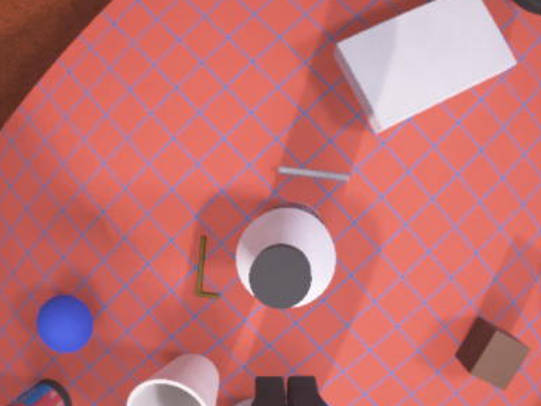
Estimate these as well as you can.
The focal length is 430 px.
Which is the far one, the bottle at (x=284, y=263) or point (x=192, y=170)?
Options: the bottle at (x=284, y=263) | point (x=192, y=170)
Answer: point (x=192, y=170)
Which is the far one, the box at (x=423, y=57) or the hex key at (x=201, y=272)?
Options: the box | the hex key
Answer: the hex key
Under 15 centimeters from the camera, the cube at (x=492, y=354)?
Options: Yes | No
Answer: No
